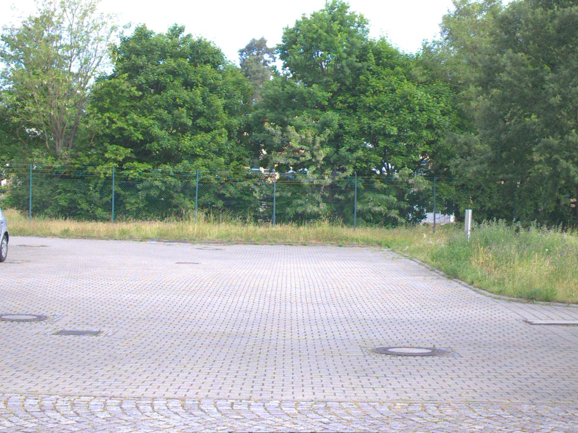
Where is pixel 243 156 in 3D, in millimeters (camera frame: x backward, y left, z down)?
(-59904, 2210, -2873)

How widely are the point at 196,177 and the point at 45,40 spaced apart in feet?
31.6

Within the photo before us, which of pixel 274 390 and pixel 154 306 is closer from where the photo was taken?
pixel 274 390

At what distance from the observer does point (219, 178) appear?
57.7m

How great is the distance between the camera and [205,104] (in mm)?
58642

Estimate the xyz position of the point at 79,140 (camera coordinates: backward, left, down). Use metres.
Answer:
(-60.87, 10.32, -3.69)

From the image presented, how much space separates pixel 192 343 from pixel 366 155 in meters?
43.7

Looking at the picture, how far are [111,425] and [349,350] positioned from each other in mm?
5205

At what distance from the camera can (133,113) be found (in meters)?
59.1

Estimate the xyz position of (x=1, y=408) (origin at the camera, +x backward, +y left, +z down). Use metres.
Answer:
(-8.66, 2.01, 1.34)

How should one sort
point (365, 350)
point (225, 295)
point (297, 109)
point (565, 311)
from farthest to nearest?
1. point (297, 109)
2. point (225, 295)
3. point (565, 311)
4. point (365, 350)

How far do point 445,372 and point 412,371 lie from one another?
1.04ft

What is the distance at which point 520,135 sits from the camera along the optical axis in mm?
43222

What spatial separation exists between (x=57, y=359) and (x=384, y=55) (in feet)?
162

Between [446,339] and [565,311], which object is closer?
[446,339]

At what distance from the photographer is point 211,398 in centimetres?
937

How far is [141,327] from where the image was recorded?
15.6 meters

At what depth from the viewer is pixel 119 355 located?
12463 millimetres

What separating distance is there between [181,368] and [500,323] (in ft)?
20.6

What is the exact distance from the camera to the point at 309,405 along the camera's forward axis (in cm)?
906

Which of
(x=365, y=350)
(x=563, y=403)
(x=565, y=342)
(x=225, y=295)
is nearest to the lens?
(x=563, y=403)

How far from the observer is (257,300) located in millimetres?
19288

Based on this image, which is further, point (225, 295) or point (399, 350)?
point (225, 295)
